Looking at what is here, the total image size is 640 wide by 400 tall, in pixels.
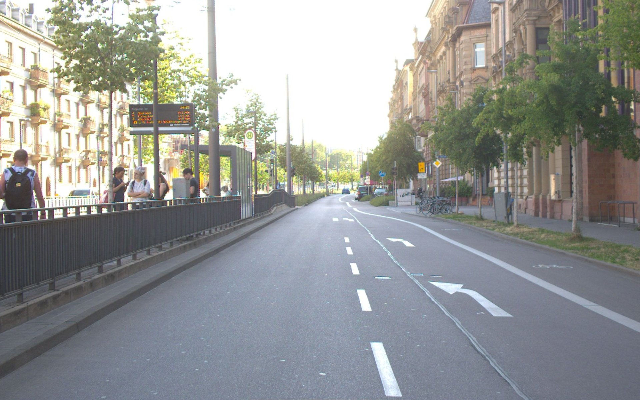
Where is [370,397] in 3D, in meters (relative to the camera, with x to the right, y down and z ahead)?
(0.39, 1.48, 8.43)

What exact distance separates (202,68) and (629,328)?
67.4 ft

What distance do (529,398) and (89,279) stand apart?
7.71 m

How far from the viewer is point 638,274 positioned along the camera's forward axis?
67.5ft

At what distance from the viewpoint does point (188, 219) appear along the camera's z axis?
24.2 meters

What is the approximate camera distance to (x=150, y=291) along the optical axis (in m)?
15.8

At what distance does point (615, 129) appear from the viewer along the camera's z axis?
30.4 meters

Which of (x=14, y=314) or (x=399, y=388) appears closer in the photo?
(x=399, y=388)

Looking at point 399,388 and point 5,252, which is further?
point 5,252

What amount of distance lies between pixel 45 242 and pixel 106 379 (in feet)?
12.7

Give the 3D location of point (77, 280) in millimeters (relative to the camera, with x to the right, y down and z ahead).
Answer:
(-3108, 1089, 14744)

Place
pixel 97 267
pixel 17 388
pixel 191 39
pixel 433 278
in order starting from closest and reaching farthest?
pixel 17 388 → pixel 97 267 → pixel 433 278 → pixel 191 39

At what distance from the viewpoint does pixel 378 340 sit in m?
11.7

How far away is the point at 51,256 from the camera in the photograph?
12.8m

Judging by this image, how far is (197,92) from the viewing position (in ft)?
108

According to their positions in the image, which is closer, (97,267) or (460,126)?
(97,267)

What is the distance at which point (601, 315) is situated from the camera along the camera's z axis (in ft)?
47.3

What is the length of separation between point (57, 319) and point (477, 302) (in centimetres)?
624

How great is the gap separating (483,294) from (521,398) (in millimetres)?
8528

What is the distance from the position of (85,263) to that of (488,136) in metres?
28.3

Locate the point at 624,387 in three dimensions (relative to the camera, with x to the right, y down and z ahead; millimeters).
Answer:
(2454, 1522, 9129)

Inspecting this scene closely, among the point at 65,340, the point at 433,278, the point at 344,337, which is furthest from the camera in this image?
the point at 433,278

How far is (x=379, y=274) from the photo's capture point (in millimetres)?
20304
